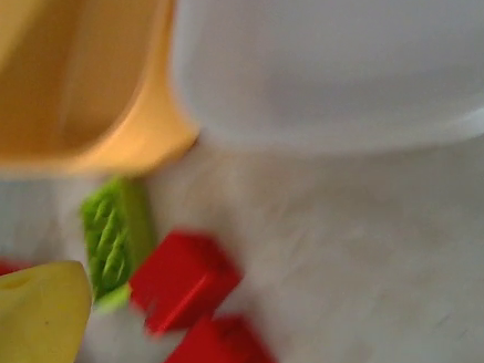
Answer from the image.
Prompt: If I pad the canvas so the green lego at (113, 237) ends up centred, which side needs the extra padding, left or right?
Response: Left.

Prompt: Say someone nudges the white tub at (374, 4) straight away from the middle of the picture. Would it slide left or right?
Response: Right.

